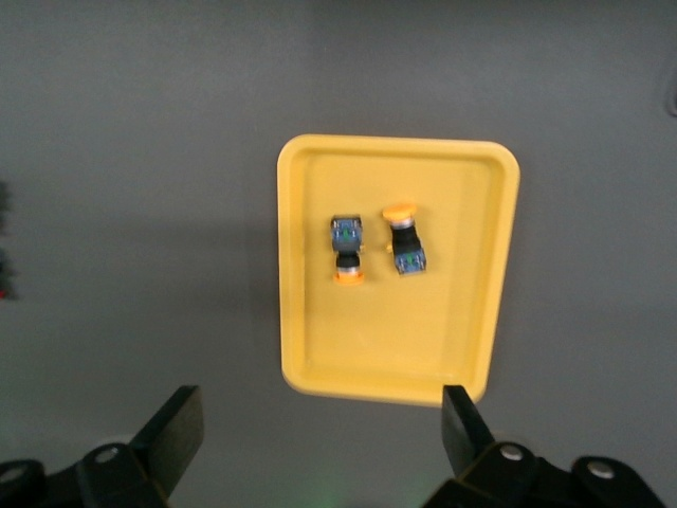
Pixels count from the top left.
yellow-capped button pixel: Yellow-capped button not found.
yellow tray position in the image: 292,319
